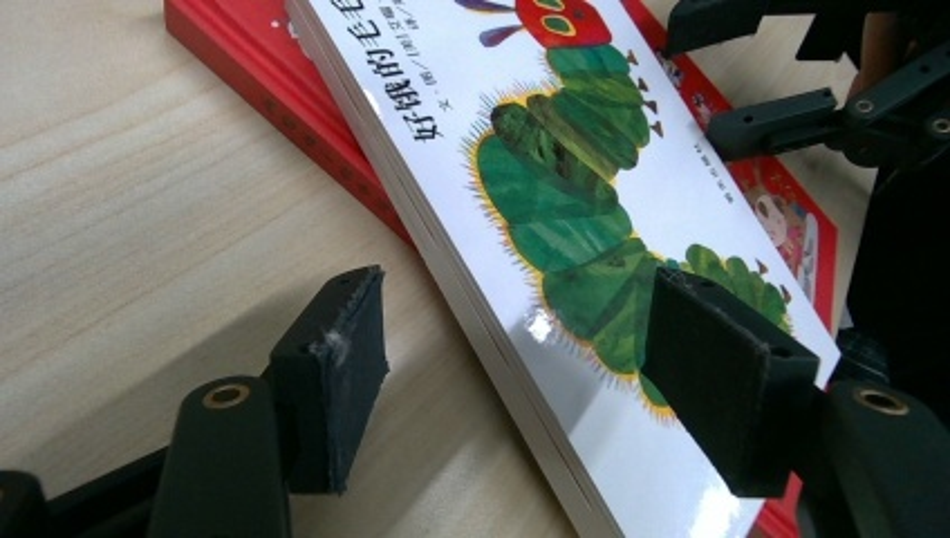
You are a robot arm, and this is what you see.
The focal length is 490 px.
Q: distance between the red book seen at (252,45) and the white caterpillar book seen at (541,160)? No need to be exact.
3 inches.
